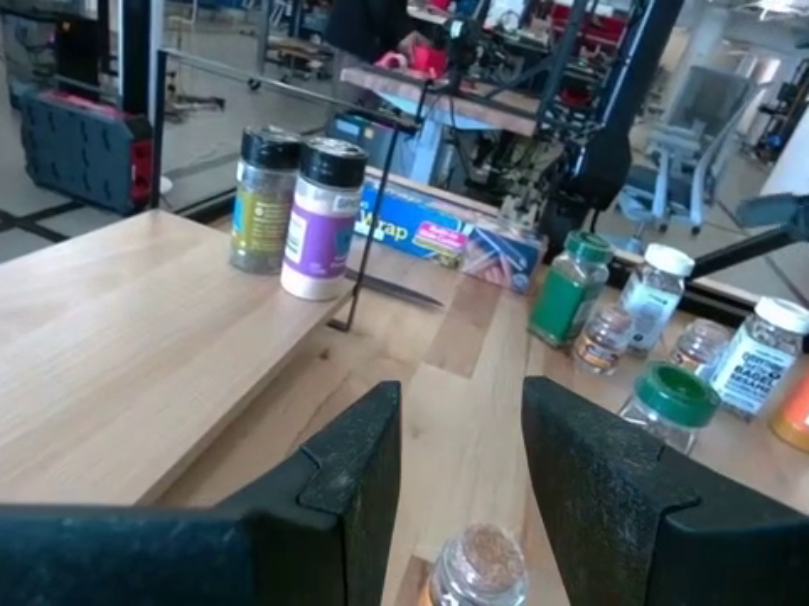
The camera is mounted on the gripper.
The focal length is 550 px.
### What's the remaining forward stroke to the dark-lidded jar near (577, 278)?
(1) 901 millimeters
(2) 378 millimeters
(3) 583 millimeters
(2) 378 millimeters

### Distance between end-effector fingertips and the purple label near (319, 234)?
(1) 295 millimeters
(2) 136 millimeters
(1) 295 millimeters

### For alignment with the dark-lidded jar near (577, 278), would you move the gripper left or right?
(1) right
(2) left
(1) right

